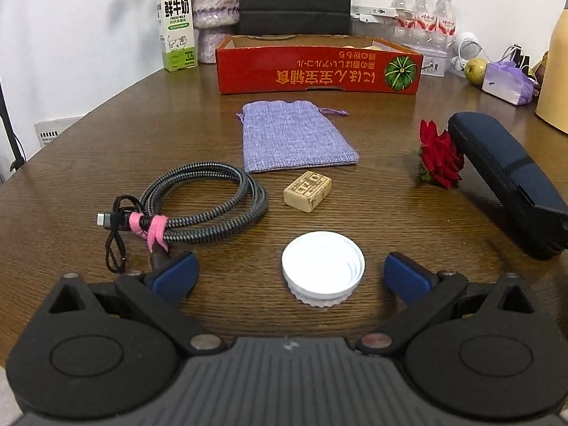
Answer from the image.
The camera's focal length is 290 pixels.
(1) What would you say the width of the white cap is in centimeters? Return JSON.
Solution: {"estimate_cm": 4.1}
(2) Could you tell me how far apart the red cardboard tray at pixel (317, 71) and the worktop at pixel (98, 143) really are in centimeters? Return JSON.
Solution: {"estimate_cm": 31.7}
